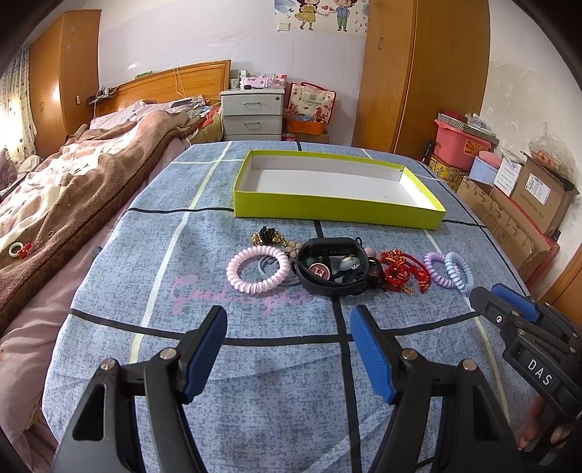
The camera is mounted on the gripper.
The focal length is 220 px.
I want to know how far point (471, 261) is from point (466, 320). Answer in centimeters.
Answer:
About 10.7 centimeters apart.
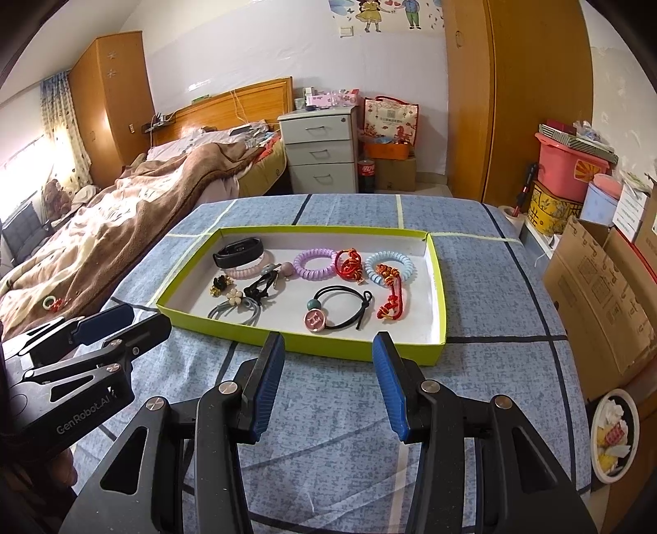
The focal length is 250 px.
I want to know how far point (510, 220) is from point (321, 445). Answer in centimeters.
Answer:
About 106.5 centimeters apart.
